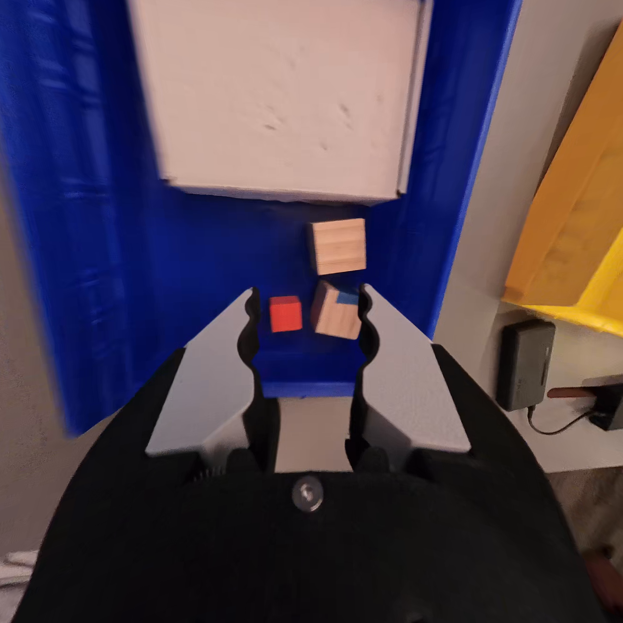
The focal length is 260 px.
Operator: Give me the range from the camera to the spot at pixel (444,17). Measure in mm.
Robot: 154 millimeters.
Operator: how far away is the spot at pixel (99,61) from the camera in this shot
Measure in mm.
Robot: 144 millimeters.
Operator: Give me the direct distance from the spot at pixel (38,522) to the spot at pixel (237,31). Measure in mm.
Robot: 473 millimeters.
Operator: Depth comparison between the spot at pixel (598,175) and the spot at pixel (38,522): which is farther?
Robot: The spot at pixel (38,522).
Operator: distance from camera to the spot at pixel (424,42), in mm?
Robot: 153 millimeters.
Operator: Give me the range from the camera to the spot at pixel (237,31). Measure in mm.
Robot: 139 millimeters.
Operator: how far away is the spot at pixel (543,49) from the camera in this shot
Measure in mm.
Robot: 220 millimeters.
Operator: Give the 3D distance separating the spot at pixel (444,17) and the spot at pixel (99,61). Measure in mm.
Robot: 199 millimeters.
